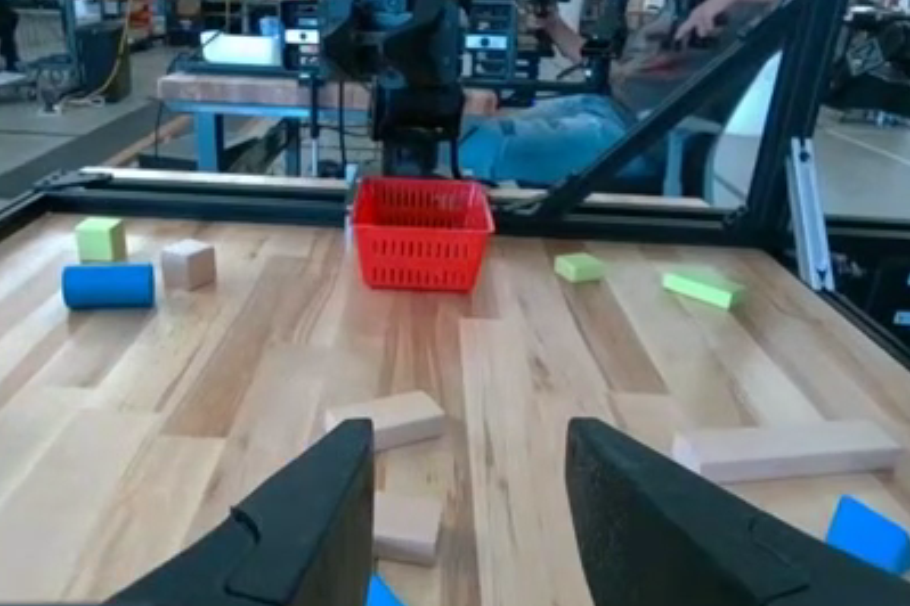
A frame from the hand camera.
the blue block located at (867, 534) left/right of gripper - right
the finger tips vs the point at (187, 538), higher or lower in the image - higher
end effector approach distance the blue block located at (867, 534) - 18.5 centimetres
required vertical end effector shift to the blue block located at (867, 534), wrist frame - down 14.6 centimetres
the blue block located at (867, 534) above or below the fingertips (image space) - below
